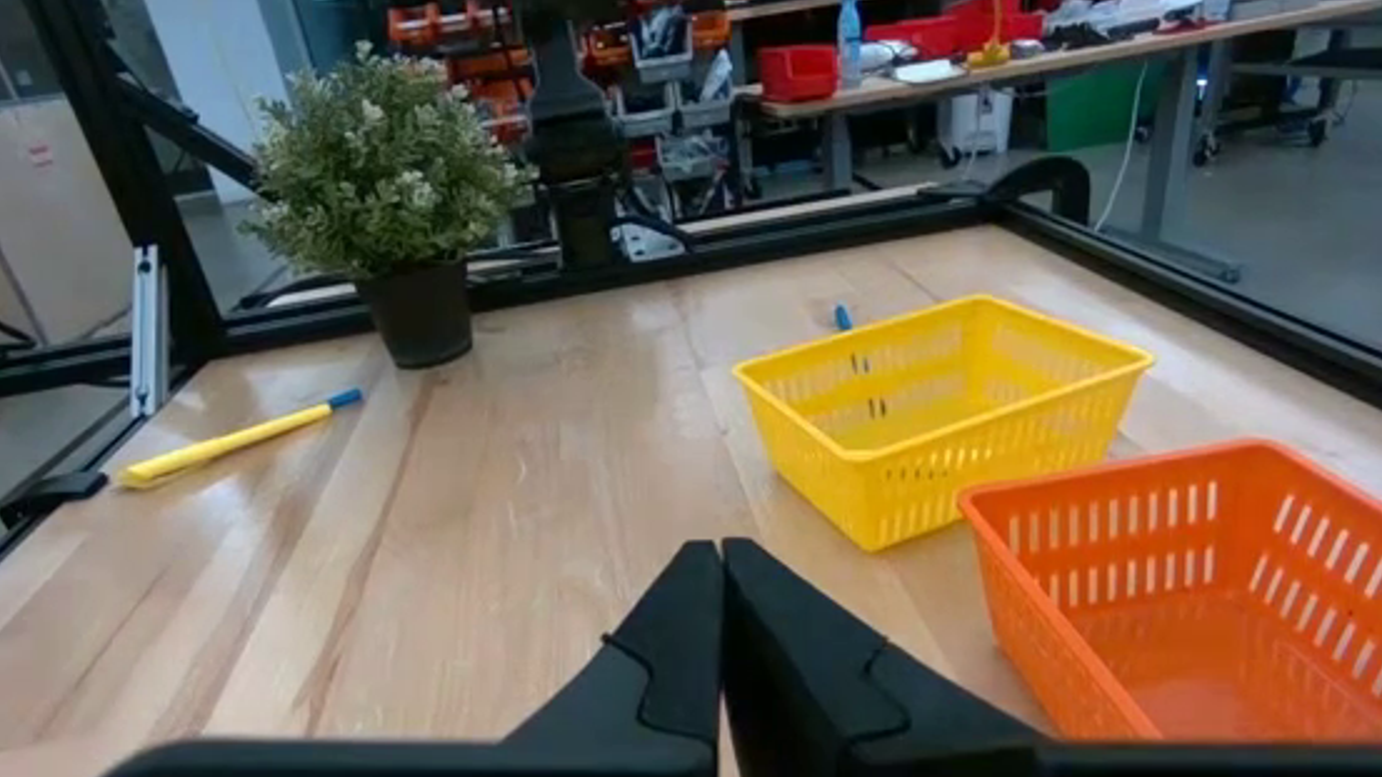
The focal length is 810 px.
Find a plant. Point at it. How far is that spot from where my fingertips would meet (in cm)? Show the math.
Where the fingertips would meet: at (714, 570), depth ≈ 10.9 cm
Plant: at (391, 181), depth ≈ 52.4 cm
Forward = object depth - fingertip depth = 52.4 - 10.9 = 41.5 cm
Right of the fingertips ≈ -17.1 cm
Down from the fingertips ≈ -18.3 cm
Total distance = sqrt(forward^2 + right^2 + down^2) = sqrt(41.5^2 + (-17.1)^2 + (-18.3)^2) = 48.5 cm
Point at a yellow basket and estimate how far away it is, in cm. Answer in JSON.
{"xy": [963, 395], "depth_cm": 43.6}
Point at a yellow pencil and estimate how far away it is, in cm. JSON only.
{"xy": [151, 470], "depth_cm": 50.6}
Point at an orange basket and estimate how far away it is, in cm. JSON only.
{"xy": [1208, 583], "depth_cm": 28.6}
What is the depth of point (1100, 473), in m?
0.27
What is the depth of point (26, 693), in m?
0.35
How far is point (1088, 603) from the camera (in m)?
0.29
